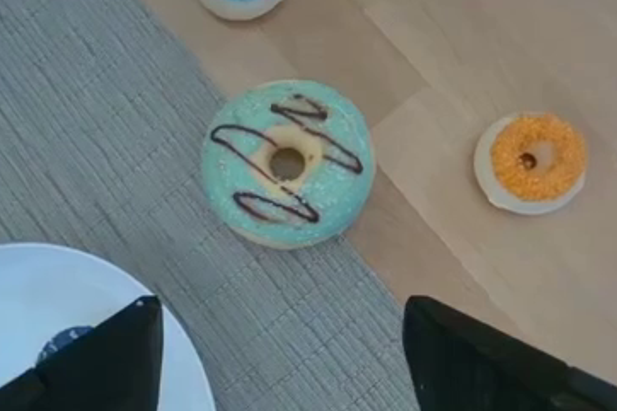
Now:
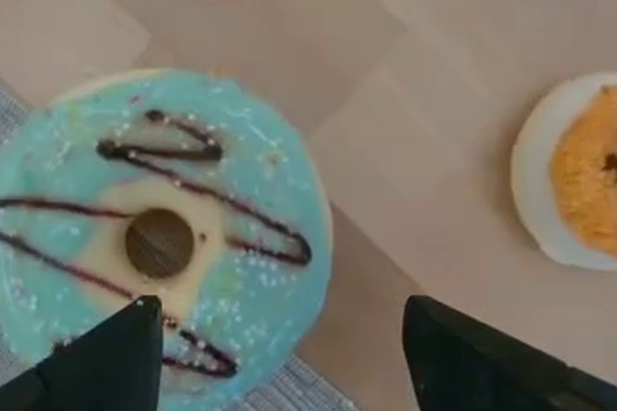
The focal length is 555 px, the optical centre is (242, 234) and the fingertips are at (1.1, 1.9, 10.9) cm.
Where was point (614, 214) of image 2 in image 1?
[520, 175]
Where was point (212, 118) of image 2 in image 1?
[324, 101]
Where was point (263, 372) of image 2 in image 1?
[332, 225]
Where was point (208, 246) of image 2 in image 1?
[313, 158]
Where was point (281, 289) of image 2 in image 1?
[345, 182]
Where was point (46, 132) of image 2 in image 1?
[248, 98]
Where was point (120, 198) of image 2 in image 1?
[275, 132]
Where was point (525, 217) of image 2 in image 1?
[480, 182]
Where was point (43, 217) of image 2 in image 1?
[241, 134]
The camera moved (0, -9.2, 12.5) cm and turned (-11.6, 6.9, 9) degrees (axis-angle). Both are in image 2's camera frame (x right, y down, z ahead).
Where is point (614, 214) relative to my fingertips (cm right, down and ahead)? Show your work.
Same point in image 1: (520, 175)
Lens distortion: small
With the camera's turn undone = (520, 175) rotated by (11.6, -6.9, -9) degrees = (431, 25)
Disparity in y = 25 - 214 = -189 px
Pixels from centre = 25 - 234 = -209 px
Depth = (focal length * move down - pixels from centre * move ahead) / disparity = (555 * (-9.2) - (-209) * 12.5) / (-189) = (-5106 - (-2612.5)) / (-189) = -2493.5 / (-189) = 13.2 cm
Right of the camera = (x - centre x) * depth / focal length = (614 - 242) * 13.2 / 555 = 8.8 cm
Down from the camera = (y - centre y) * depth / focal length = (214 - 234) * 13.2 / 555 = -0.5 cm
From the fingertips = (right, down, depth) - fingertips = (8.8, -0.5, 13.2) - (1.1, 1.9, 10.9) = (7.7, -2.4, 2.3) cm
Is that point where the fingertips would close? no
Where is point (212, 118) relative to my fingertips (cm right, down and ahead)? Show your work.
Same point in image 1: (324, 101)
Lens distortion: small
With the camera's turn undone = (324, 101) rotated by (11.6, -6.9, -9) degrees = (228, -31)
Disparity in y = -31 - 118 = -149 px
Pixels from centre = -31 - 234 = -265 px
Depth = (focal length * move down - pixels from centre * move ahead) / disparity = (555 * (-9.2) - (-265) * 12.5) / (-149) = (-5106 - (-3312.5)) / (-149) = -1793.5 / (-149) = 12.0 cm
Right of the camera = (x - centre x) * depth / focal length = (212 - 242) * 12.0 / 555 = -0.6 cm
Down from the camera = (y - centre y) * depth / focal length = (118 - 234) * 12.0 / 555 = -2.5 cm
From the fingertips = (right, down, depth) - fingertips = (-0.6, -2.5, 12.0) - (1.1, 1.9, 10.9) = (-1.7, -4.4, 1.1) cm
Is that point where the fingertips would close? no
